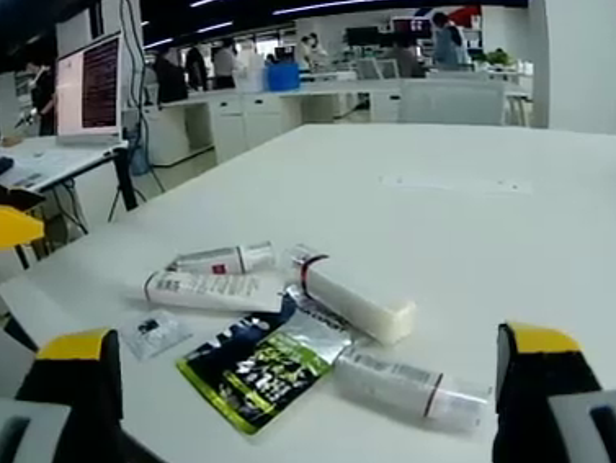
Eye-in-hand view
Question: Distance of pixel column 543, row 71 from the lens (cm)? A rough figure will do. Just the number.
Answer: 204

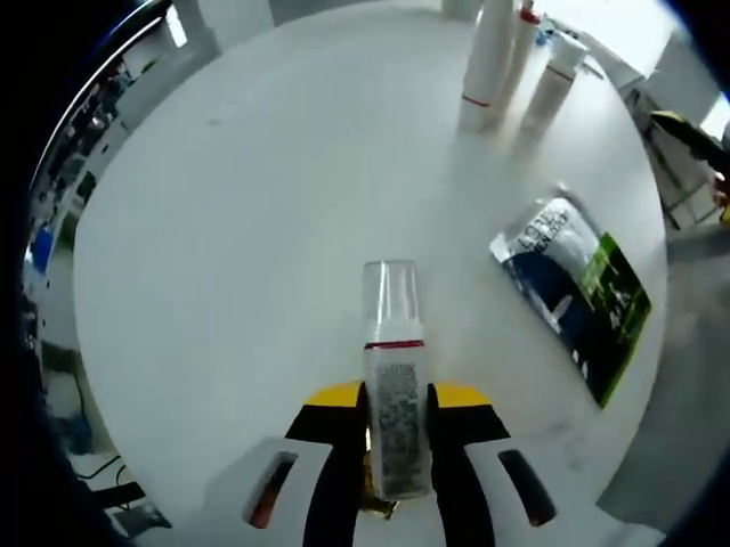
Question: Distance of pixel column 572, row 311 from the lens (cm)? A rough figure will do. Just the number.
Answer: 13

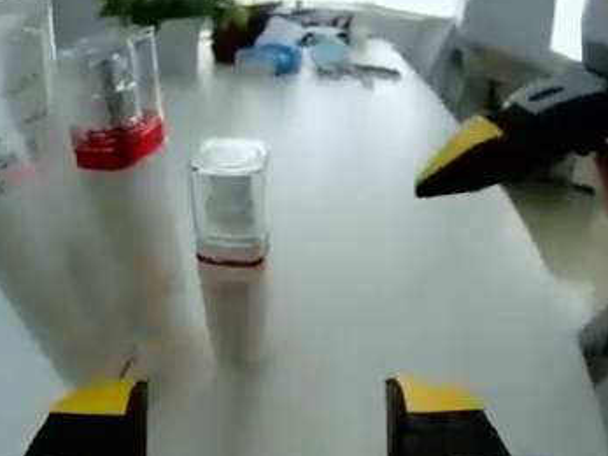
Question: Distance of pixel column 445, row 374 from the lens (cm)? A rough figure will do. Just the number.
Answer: 20

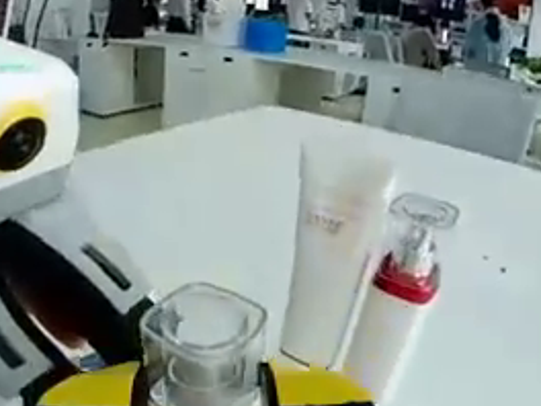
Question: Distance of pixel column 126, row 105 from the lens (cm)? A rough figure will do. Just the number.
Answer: 373

